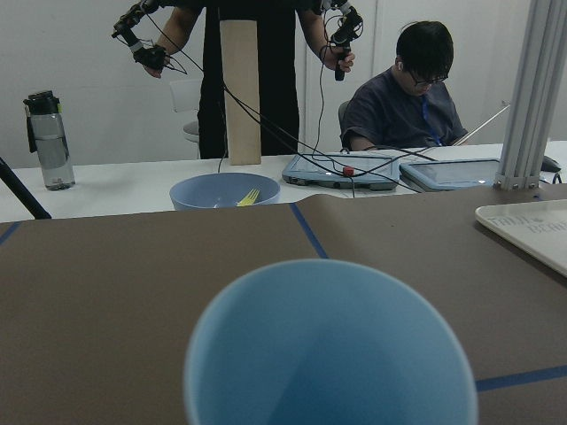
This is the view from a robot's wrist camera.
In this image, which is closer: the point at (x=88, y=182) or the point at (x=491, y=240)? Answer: The point at (x=491, y=240)
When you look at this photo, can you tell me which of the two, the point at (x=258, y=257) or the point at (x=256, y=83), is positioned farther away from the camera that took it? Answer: The point at (x=256, y=83)
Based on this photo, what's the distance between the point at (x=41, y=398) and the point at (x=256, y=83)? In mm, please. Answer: 992 mm
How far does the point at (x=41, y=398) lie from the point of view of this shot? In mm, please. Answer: 297 mm
